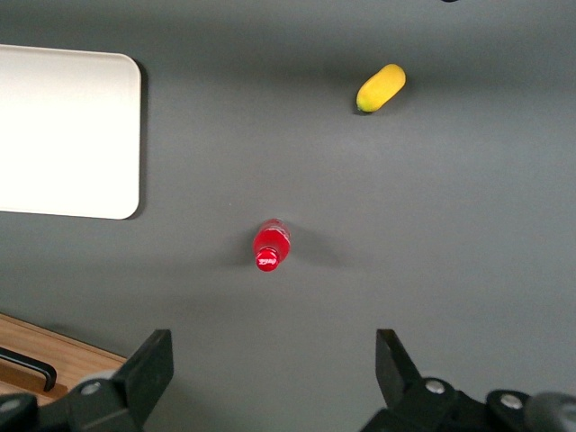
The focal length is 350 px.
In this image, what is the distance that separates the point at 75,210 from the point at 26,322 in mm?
226

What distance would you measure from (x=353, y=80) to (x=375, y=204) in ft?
0.68

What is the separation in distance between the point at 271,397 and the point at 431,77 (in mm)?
629

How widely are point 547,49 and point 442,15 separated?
0.602 feet

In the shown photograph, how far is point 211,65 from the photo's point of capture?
55.8 cm

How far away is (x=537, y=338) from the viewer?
0.63 meters

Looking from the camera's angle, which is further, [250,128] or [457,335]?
[457,335]

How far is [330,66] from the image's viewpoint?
561 millimetres

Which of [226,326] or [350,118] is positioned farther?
[226,326]

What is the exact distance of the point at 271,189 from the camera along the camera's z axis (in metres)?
0.59

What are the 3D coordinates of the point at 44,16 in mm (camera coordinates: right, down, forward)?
(-392, -316, 545)

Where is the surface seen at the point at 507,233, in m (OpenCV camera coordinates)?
(0.376, 0.030, 0.602)

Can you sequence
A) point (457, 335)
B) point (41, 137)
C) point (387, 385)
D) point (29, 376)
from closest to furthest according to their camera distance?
point (387, 385), point (29, 376), point (41, 137), point (457, 335)

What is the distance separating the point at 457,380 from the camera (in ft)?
2.10

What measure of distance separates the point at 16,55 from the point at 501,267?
34.93 inches

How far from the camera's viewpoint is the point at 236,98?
56.6cm

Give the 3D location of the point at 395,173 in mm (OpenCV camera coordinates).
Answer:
(174, -73, 586)

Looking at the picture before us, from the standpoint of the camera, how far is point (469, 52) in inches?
22.09

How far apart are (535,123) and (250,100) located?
479mm

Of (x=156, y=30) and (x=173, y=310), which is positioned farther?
(x=173, y=310)

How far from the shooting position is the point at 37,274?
23.73 inches

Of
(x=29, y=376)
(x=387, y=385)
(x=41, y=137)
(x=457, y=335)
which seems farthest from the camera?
(x=457, y=335)

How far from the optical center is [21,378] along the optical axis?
1.603 feet
